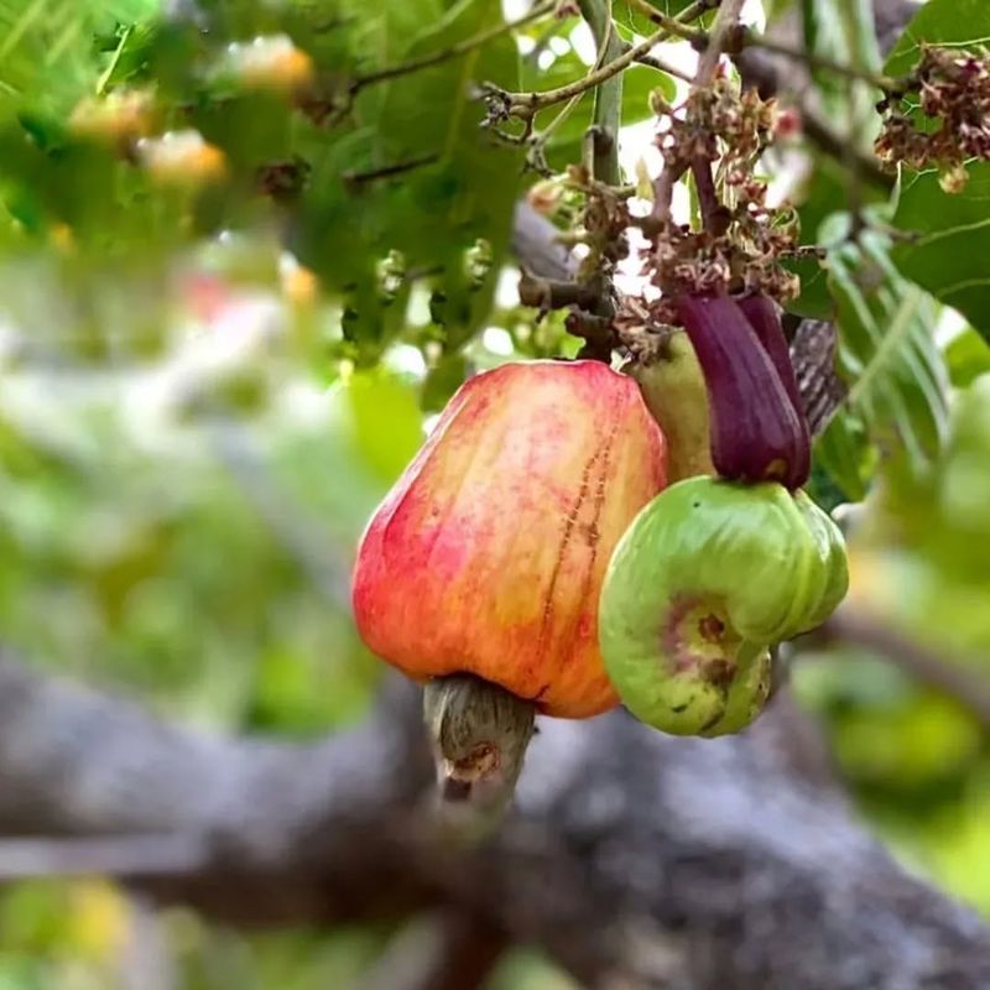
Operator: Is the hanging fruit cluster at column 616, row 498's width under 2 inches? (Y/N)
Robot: N
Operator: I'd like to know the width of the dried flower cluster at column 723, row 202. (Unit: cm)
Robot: 2.3 centimetres
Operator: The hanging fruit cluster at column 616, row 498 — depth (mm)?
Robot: 454 millimetres
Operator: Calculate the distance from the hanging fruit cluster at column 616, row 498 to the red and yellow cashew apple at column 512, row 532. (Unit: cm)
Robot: 2.0 centimetres
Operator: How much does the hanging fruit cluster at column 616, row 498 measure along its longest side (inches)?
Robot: 5.1 inches
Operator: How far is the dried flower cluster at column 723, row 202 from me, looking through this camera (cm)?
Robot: 42.9 centimetres
